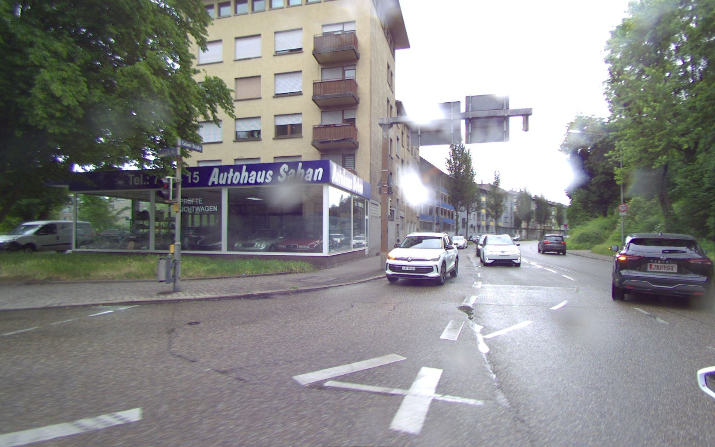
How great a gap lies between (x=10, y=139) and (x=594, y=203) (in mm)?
57200

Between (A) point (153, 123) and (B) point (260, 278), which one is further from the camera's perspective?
(A) point (153, 123)

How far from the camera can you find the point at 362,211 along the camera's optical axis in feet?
76.8

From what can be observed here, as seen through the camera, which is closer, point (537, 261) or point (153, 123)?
point (153, 123)

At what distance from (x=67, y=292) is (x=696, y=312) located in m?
13.0

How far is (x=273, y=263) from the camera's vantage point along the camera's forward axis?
13.4 meters

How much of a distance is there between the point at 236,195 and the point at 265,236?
25.3 feet

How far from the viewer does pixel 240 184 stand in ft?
58.5

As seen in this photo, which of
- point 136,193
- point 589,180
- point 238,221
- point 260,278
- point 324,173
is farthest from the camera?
point 589,180

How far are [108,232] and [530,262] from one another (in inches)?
895

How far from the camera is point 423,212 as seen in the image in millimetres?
55945

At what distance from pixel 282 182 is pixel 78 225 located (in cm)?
1364

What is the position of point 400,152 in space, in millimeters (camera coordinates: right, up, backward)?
(4086, 7075, -36896)

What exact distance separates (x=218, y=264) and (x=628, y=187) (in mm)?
63580

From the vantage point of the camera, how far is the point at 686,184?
80.9ft

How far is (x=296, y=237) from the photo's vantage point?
55.2 ft

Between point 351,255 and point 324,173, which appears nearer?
point 324,173

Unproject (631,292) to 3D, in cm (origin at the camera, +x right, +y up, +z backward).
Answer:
(582, -136, -787)

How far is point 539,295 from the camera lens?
8.79m

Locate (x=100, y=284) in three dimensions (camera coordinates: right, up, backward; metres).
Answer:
(-6.37, -1.38, -8.99)

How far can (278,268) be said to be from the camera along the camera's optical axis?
43.4 feet

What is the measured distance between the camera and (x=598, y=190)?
49.0 meters

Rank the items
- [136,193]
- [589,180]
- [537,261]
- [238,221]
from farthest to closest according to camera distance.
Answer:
1. [589,180]
2. [238,221]
3. [136,193]
4. [537,261]
